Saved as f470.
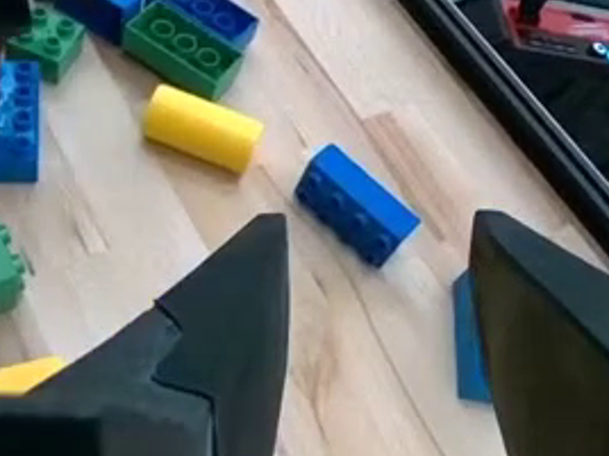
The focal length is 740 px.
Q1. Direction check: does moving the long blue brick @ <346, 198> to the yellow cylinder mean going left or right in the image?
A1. left

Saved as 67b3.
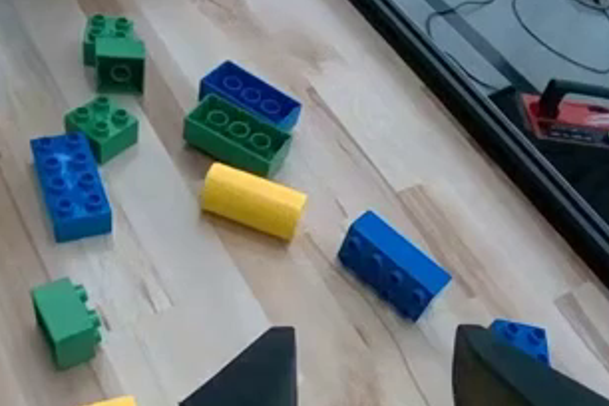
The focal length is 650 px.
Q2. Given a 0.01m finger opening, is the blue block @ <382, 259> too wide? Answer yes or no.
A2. yes

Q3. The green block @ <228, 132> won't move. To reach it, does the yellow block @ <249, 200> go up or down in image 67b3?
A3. up

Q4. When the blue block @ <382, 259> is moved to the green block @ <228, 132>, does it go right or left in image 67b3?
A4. left

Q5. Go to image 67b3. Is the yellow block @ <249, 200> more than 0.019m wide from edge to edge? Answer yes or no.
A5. yes

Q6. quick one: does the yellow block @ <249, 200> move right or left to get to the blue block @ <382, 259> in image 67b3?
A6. right

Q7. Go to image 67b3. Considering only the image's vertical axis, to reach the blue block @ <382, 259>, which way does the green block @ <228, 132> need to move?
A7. down

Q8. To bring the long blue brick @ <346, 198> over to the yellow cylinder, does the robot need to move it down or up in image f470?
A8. up

